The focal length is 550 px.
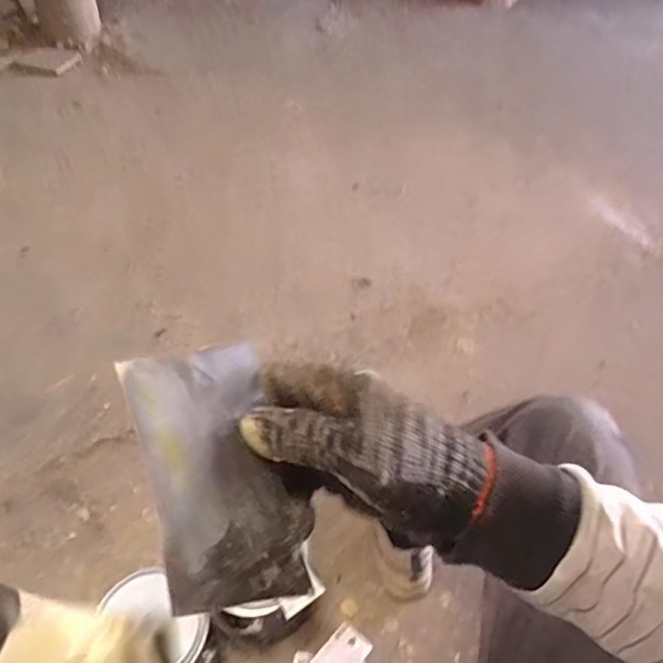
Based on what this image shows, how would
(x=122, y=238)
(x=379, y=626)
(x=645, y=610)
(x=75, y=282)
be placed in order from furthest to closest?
1. (x=122, y=238)
2. (x=75, y=282)
3. (x=379, y=626)
4. (x=645, y=610)

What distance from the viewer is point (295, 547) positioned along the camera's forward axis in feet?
0.919

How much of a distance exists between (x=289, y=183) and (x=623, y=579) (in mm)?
1464

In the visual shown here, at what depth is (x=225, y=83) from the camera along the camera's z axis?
183.9 centimetres

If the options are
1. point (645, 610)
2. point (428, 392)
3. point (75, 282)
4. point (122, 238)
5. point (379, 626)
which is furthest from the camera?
point (122, 238)

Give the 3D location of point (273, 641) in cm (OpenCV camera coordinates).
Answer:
(-8.6, 46.2, 82.4)

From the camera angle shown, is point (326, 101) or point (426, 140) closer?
point (426, 140)

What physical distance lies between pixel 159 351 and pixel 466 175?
961 millimetres

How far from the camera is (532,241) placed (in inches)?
58.36

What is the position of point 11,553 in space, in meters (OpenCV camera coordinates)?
(-0.521, 0.362, 0.902)

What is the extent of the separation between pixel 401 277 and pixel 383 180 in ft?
1.332

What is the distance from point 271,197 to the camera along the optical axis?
1.584 meters

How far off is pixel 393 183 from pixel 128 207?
74.9 centimetres

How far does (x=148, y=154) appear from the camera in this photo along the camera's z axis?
1.655 meters

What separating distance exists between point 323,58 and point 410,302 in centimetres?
110.6

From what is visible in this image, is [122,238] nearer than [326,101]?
Yes

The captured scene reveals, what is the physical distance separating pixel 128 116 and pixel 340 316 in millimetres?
1015

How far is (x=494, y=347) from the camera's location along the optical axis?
1.301 meters

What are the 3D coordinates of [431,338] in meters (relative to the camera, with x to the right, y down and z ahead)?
(0.228, 0.016, 1.257)

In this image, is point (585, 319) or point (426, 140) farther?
point (426, 140)

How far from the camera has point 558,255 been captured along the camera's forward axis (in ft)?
4.750

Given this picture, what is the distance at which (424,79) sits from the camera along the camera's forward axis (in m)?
1.769

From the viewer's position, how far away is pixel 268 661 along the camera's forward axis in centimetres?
80.9
